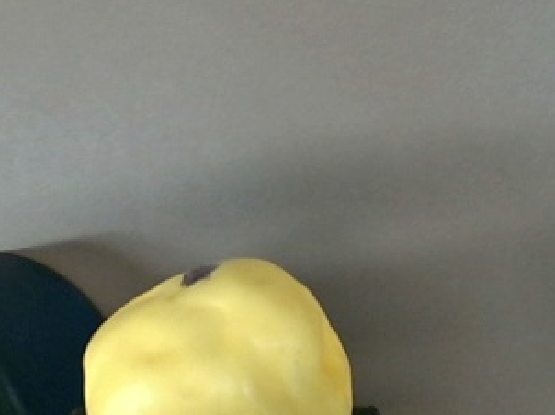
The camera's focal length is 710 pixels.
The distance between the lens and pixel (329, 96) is 0.305 meters.
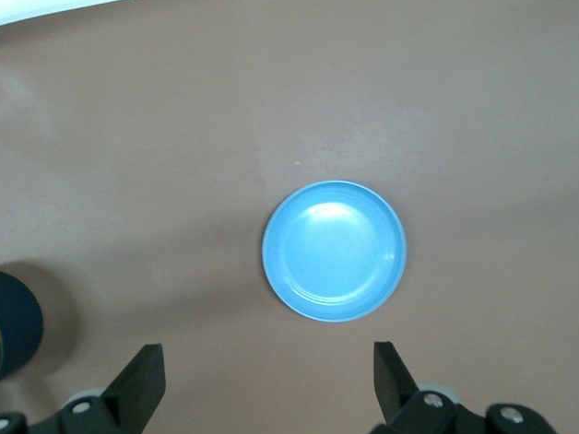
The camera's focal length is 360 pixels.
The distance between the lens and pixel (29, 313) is 0.492 meters.
